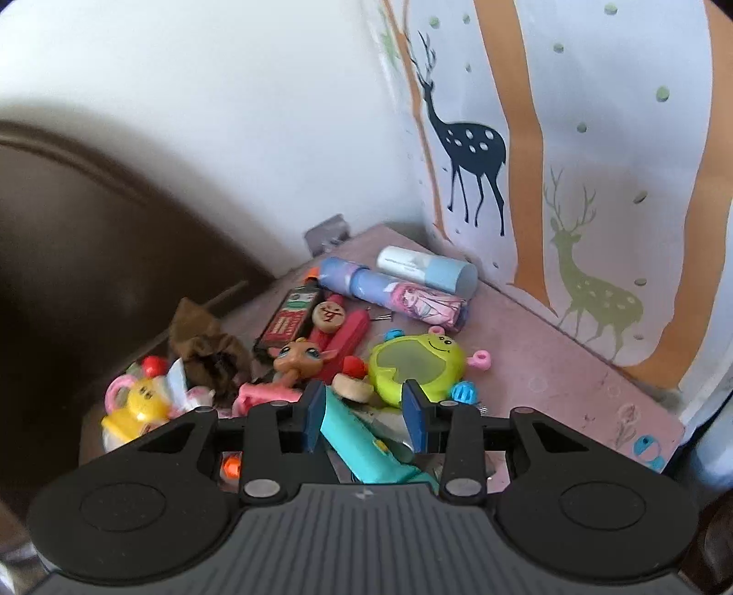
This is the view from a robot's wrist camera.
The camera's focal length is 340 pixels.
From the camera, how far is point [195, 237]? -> 0.310 metres.
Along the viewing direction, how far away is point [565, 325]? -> 0.218 metres.
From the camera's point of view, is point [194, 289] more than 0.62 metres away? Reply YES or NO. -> NO.
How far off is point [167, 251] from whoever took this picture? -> 0.302 metres.
